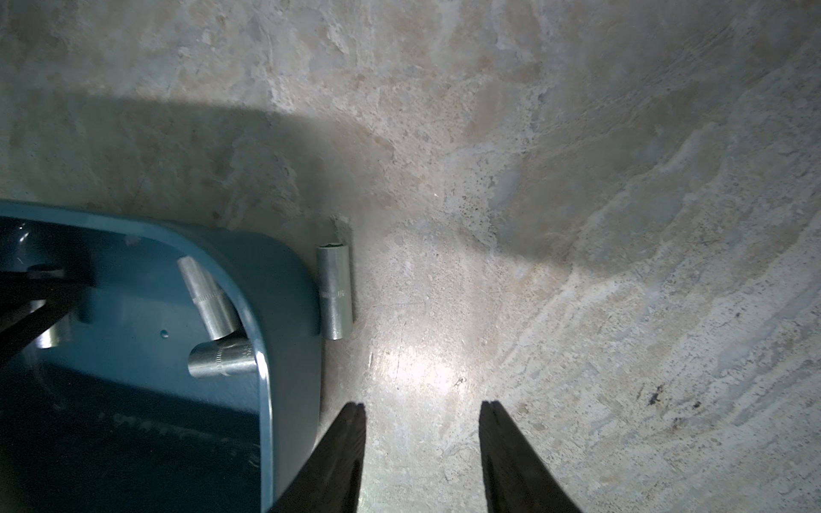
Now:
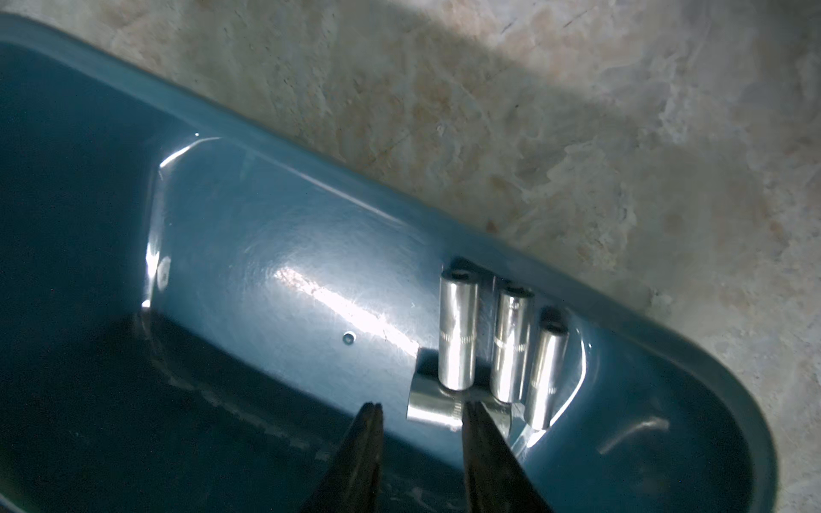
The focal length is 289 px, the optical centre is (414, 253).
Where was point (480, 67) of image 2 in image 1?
[165, 117]
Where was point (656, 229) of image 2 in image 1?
[310, 173]
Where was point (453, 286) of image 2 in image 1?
[191, 263]
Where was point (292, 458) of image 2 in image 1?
[149, 444]
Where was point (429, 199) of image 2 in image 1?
[173, 211]
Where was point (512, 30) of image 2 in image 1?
[171, 88]
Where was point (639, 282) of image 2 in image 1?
[320, 214]
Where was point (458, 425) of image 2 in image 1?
[228, 367]
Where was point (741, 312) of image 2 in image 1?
[398, 209]
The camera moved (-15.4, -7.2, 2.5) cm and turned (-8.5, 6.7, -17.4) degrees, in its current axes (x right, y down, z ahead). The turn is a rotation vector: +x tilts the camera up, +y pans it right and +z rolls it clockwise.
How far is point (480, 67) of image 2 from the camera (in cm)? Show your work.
Same point in image 1: (165, 117)
Lens distortion: small, but non-square pixels can throw off triangulation
Depth ≈ 10.8 cm
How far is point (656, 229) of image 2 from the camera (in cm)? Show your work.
Same point in image 1: (310, 173)
Lens distortion: small
With the camera's turn undone = (310, 173) rotated by (8.5, -6.7, 17.4) degrees = (302, 83)
Shift in x = 302 - 656 = -354 px
Pixels from centre = 302 - 414 = -112 px
Depth = (focal length · move right - pixels from centre · move ahead) / shift = (289 · (-15.4) - (-112) · 2.5) / (-354) = (-4450.6 - (-280)) / (-354) = -4170.6 / (-354) = 11.8 cm
